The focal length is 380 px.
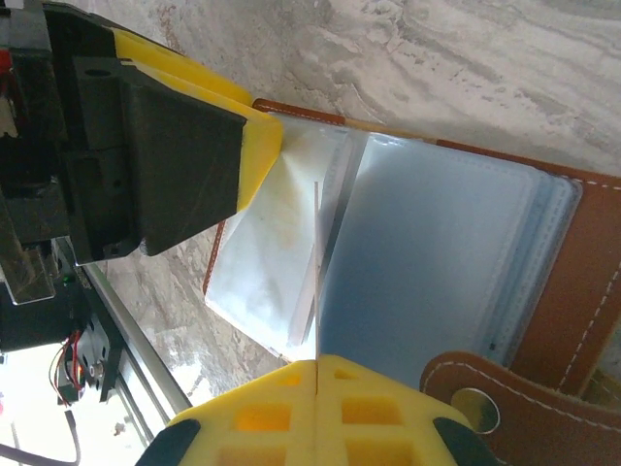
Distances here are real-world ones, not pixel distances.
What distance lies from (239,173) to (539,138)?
0.304 ft

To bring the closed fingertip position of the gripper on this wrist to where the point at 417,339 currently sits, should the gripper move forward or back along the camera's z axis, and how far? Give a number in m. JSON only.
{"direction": "forward", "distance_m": 0.020}

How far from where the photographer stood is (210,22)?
21.4 cm

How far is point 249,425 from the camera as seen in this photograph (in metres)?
0.07

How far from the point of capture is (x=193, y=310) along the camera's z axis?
228 millimetres

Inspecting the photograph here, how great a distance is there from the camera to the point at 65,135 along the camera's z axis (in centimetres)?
10.4

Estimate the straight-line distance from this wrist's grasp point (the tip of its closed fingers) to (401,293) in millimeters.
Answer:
39

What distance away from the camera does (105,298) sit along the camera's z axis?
0.33 m

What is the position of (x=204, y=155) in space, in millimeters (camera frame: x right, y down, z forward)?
(-34, -25, 121)

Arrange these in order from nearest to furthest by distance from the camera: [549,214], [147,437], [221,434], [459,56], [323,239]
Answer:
[221,434], [549,214], [459,56], [323,239], [147,437]

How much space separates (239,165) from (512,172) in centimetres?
8.4

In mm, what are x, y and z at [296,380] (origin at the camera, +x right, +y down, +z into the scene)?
(-3, 31, 80)

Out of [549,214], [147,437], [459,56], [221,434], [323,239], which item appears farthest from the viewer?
[147,437]

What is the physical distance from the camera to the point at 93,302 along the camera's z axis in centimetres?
33.5

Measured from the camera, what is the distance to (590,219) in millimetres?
90

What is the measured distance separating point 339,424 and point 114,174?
0.313ft

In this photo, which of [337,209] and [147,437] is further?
[147,437]

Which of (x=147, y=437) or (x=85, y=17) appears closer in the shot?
(x=85, y=17)

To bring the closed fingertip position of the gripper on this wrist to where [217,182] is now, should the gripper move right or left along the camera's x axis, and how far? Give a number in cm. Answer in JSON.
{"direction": "left", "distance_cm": 3.3}

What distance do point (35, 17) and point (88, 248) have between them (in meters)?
0.07

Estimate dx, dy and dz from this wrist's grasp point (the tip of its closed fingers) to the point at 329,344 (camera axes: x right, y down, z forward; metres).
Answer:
(0.005, 0.004, 0.041)

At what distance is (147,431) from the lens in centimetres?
27.4

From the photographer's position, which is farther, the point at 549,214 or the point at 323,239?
the point at 323,239

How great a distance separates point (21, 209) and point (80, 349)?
0.32m

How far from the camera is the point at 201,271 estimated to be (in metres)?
0.22

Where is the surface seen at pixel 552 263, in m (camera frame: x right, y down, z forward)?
(0.060, 0.008, 0.094)

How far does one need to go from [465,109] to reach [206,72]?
10.9cm
